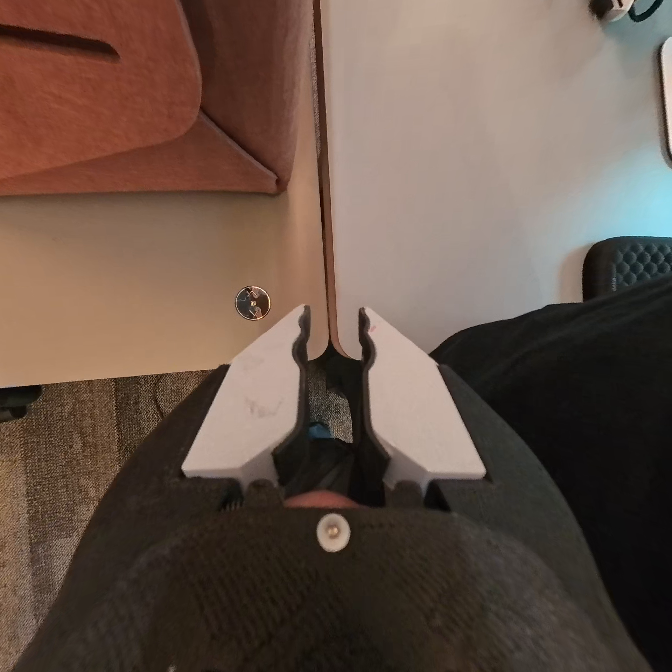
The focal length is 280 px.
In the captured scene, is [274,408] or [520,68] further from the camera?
[520,68]

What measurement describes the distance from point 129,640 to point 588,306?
0.302m

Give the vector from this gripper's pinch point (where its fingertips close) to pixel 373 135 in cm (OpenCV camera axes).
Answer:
(3.7, -18.1, 12.4)

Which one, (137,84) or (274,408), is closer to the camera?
(274,408)

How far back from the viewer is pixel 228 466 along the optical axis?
0.064 metres

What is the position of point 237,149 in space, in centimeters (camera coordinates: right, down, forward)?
(-6.8, -12.8, 19.4)

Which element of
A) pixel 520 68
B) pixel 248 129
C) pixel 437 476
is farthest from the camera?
pixel 520 68

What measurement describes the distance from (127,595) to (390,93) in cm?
37.6

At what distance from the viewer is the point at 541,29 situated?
1.054 feet

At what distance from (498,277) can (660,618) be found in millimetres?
269

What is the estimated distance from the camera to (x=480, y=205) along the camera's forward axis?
304 millimetres

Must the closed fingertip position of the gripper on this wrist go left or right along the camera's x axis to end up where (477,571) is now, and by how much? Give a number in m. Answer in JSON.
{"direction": "right", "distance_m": 0.023}

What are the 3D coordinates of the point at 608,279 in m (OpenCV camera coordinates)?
(0.310, -0.064, 0.320)

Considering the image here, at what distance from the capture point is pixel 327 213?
0.919 feet

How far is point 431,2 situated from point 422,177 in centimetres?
18.1

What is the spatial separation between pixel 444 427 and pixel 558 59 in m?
0.485

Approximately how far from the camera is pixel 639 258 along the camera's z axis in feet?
1.077

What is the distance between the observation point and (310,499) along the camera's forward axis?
11.7 cm

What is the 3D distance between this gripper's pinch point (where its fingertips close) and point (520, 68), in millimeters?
386

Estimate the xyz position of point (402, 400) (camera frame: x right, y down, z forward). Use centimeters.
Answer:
(1.9, 1.9, 8.1)

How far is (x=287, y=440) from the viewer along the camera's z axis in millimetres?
70

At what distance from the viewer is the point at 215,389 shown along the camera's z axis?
0.278ft

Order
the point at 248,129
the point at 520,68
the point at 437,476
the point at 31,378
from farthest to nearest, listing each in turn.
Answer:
1. the point at 520,68
2. the point at 31,378
3. the point at 248,129
4. the point at 437,476

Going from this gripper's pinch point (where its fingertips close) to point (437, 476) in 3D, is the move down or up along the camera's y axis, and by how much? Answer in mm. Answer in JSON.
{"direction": "down", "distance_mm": 46}

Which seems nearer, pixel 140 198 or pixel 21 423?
pixel 140 198

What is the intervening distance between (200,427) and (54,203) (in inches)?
12.07

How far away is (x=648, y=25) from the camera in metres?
0.359
